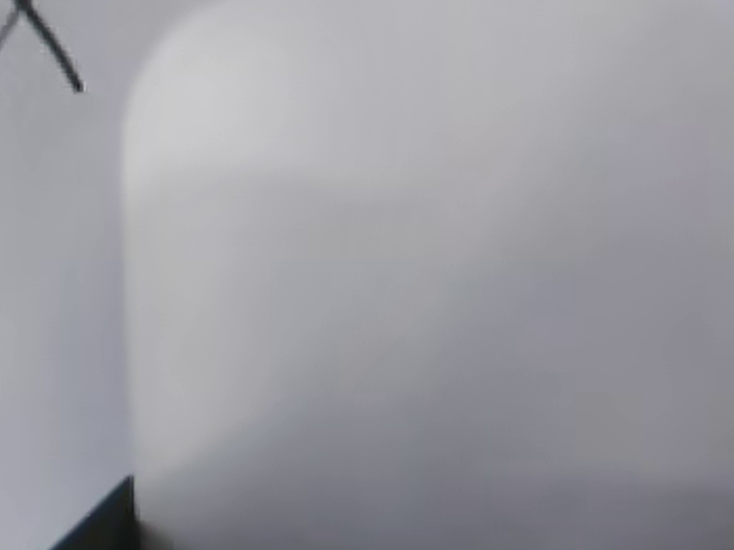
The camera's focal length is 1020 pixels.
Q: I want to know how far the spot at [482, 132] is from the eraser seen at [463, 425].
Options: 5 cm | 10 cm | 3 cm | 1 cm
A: 3 cm
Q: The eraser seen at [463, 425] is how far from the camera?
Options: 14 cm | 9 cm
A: 9 cm
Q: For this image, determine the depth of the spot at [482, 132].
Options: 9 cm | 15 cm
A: 9 cm
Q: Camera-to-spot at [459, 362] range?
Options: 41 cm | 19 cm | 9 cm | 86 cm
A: 9 cm
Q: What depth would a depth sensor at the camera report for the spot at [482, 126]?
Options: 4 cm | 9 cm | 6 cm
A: 9 cm
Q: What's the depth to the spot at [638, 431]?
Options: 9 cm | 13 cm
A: 9 cm
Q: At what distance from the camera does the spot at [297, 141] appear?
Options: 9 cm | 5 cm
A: 9 cm
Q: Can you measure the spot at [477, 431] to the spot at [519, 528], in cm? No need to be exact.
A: 1 cm
